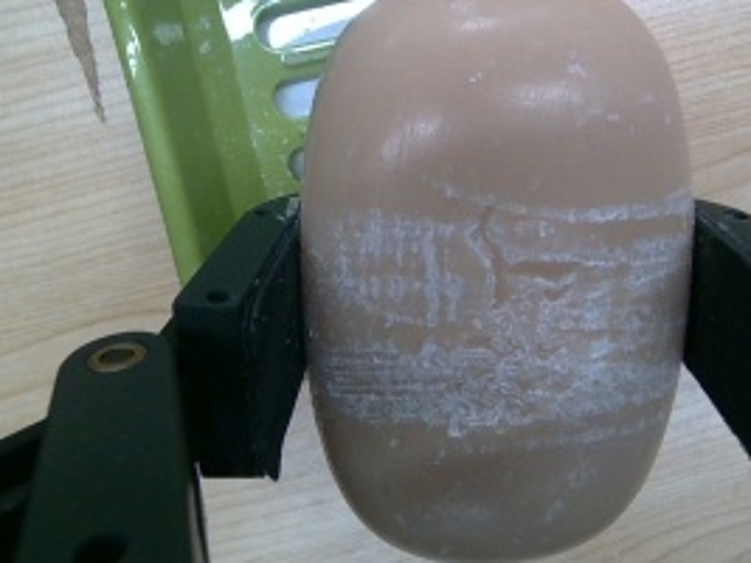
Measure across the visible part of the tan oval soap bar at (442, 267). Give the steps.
True span ≈ 5.4 cm
Edges: (305, 267), (687, 267)
Apparent span = 687 − 305 = 382 px
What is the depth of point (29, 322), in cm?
17.5
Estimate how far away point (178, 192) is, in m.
0.130
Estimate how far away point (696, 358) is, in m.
0.091
